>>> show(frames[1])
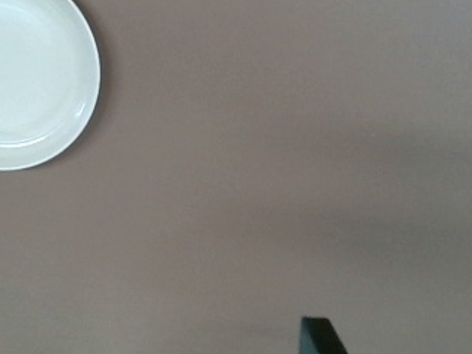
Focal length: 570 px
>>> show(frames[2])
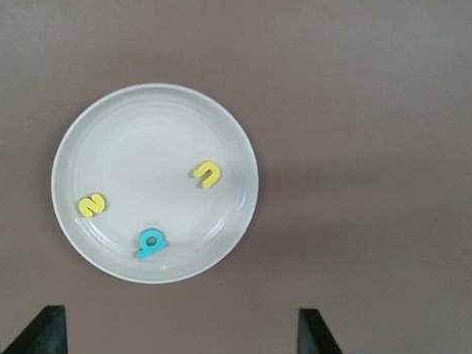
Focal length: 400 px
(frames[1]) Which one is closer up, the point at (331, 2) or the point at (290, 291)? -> the point at (331, 2)
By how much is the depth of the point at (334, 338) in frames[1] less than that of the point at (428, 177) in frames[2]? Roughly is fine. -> 328 millimeters
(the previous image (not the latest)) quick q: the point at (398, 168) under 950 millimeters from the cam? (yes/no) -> yes
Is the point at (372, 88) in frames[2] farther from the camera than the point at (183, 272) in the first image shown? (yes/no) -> no
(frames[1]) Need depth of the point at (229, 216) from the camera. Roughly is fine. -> about 600 millimeters
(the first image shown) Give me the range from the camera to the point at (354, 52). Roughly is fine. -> about 550 millimeters
